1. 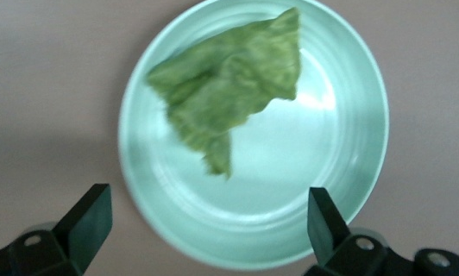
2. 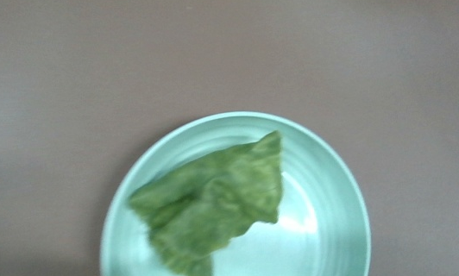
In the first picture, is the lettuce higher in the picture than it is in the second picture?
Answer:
yes
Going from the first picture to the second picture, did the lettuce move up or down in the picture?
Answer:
down
